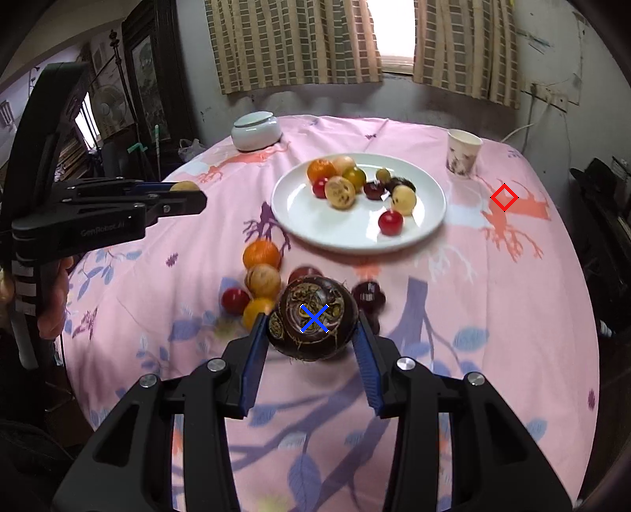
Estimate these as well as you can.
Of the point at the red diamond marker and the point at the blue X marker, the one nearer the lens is the point at the blue X marker.
